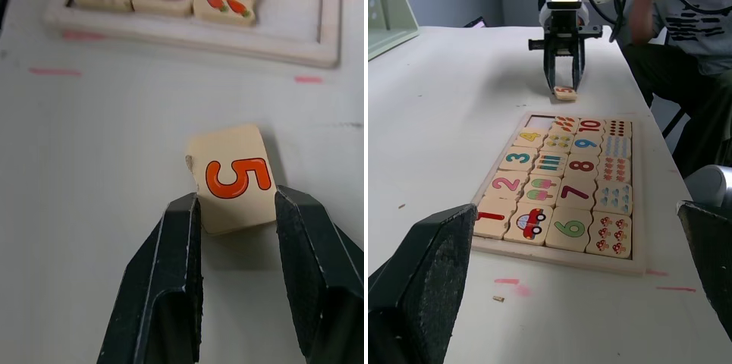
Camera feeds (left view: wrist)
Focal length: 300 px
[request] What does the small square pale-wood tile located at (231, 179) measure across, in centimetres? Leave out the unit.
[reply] 2.7
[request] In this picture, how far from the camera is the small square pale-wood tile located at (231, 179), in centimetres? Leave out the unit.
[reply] 10.1
